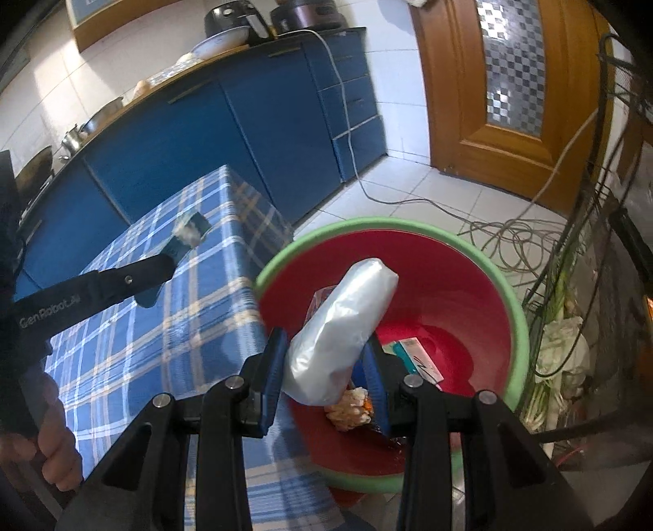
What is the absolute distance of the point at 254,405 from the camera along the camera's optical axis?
2.72 inches

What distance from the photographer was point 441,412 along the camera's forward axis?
0.193 feet

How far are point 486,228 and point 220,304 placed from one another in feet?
3.296

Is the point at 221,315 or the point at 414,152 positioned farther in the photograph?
the point at 414,152

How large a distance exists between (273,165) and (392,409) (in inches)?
37.09

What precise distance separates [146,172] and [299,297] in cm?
64.1

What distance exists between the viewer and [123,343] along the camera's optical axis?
210 mm

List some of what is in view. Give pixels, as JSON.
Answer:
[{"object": "clear plastic bag", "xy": [345, 322]}]

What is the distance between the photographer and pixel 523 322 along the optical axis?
135 millimetres

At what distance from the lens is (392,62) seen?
2.789ft

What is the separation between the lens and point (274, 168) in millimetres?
885

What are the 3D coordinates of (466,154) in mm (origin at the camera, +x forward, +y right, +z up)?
(930, 657, 532)

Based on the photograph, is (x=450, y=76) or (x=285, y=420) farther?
(x=450, y=76)

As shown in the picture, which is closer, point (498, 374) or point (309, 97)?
point (498, 374)

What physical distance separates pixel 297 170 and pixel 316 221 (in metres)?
0.258

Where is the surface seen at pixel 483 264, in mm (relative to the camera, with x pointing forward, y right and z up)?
(185, 138, 5)

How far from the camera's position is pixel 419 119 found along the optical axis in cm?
102.8

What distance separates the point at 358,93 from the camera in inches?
38.69
